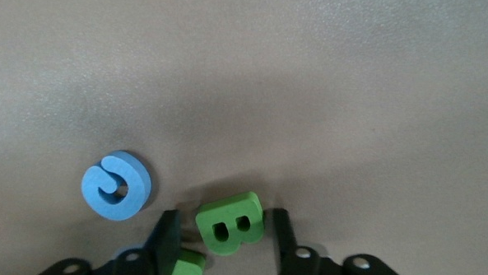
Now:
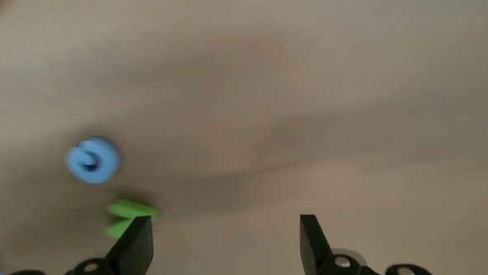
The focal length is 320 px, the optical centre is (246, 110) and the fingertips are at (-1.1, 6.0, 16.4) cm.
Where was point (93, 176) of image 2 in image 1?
[117, 210]
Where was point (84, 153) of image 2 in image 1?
[104, 175]
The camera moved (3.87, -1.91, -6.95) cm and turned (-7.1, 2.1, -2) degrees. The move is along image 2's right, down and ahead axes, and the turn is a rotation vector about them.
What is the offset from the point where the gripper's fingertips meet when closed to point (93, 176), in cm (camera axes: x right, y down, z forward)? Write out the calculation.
Same point in image 1: (117, 210)
Lens distortion: small
With the camera's turn undone = (117, 210) rotated by (7.1, -2.1, 2) degrees = (105, 164)
Parallax in x = 105 - 93 = 12 px
Pixels from centre = 105 - 246 = -141 px
Depth = (focal length * move right - pixels from centre * move ahead) / parallax = (320 * 3.87 - (-141) * (-6.95)) / 12 = (1238.4 - 979.95) / 12 = 258.45 / 12 = 21.5 cm
Right of the camera ≈ -10.4 cm
Down from the camera ≈ 4.6 cm
From the fingertips = (right, down, depth) - fingertips = (-10.4, 4.6, 21.5) - (-1.1, 6.0, 16.4) = (-9.3, -1.4, 5.1) cm
Between the fingers? no
